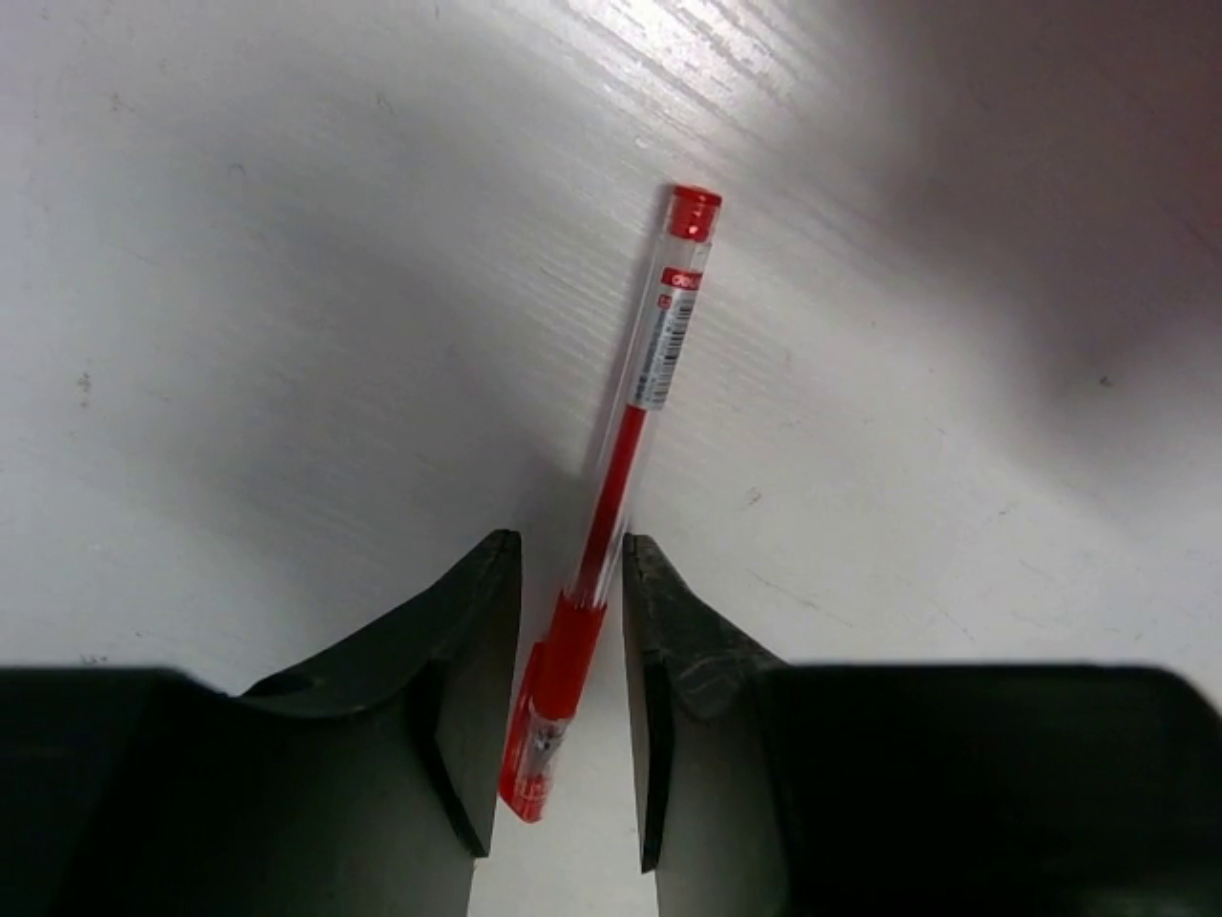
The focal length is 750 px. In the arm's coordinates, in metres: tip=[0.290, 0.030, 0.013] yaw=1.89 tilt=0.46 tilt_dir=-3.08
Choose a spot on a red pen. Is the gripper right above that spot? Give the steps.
Red pen: at (558, 667)
Where the gripper would land: (567, 534)
Gap right in the image: about -0.003 m
Gap up in the image: about -0.032 m
Image right, in the arm's axes = (cos(yaw), sin(yaw)) = (cos(1.89), sin(1.89)) = (-0.314, 0.949)
Image up, in the arm's axes = (-sin(yaw), cos(yaw)) = (-0.949, -0.314)
Move = gap right * image right + gap up * image up = -0.003 * (-0.314, 0.949) + (-0.032) * (-0.949, -0.314) = (0.031, 0.007) m
Target = tip + move = (0.290, 0.030) + (0.031, 0.007) = (0.321, 0.037) m
Length of the move = sqrt(0.031^2 + 0.007^2) = 0.032 m
Lined up (within 0.02 m)? 0.032 >= 0.02, so no
